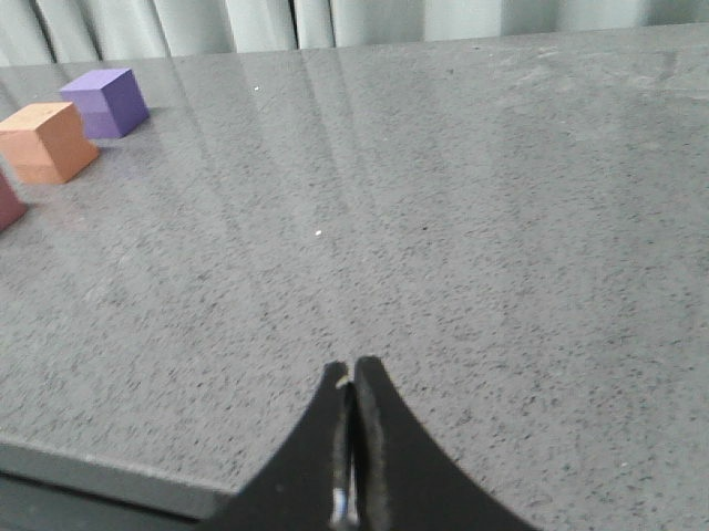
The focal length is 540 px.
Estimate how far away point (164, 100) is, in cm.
70.9
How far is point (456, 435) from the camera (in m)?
0.27
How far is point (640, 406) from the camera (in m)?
0.27
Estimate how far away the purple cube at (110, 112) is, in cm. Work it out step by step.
True span ≈ 8.7 cm
Edges: (90, 71), (122, 135)
Apparent span = √((122 - 90)² + (135 - 71)²) = 72 px
Depth = focal length × true span / apparent span = 540 × 8.7 / 72 = 65.2 cm
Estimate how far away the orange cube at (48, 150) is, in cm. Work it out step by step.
True span ≈ 9.0 cm
Edges: (25, 106), (65, 182)
Apparent span = √((65 - 25)² + (182 - 106)²) = 86 px
Depth = focal length × true span / apparent span = 540 × 9.0 / 86 = 56.5 cm
